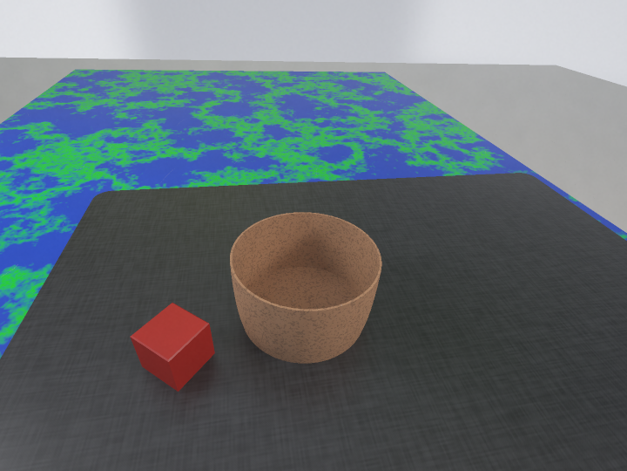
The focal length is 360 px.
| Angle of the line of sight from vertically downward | 53 degrees |
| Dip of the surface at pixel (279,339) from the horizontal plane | 86 degrees |
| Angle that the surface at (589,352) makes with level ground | 0 degrees |
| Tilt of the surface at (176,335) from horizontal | 0 degrees |
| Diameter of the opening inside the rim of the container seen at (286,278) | 10.0 centimetres |
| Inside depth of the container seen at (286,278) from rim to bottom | 5.4 centimetres |
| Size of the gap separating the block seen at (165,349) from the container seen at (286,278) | 2.2 centimetres |
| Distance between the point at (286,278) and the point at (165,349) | 11.8 centimetres |
